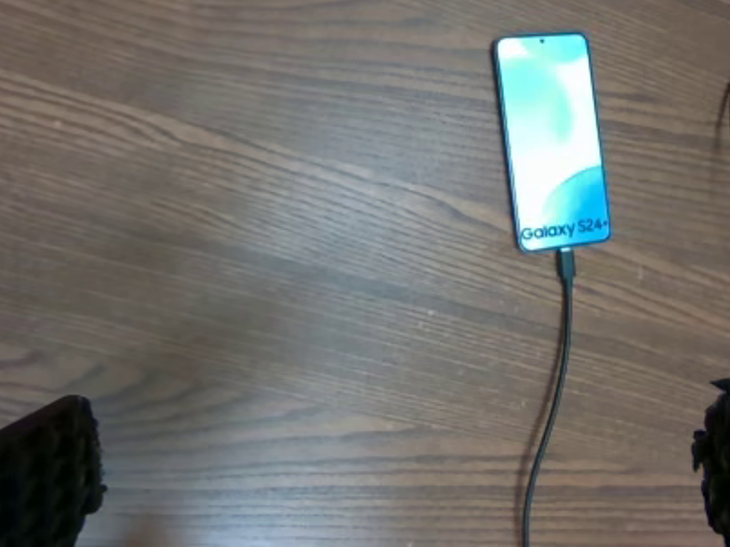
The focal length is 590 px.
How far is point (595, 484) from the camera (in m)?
0.44
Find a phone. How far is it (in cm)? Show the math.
Pixel: (540, 58)
Endpoints: (539, 36), (566, 246)
Span in pixels = √((566 - 539)² + (246 - 36)²) = 212 px
Actual span ≈ 15.5 cm
Depth = focal length × actual span / span in pixels = 590 × 15.5 / 212 = 43.1 cm
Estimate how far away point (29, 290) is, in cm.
36.0
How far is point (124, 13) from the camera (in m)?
0.38
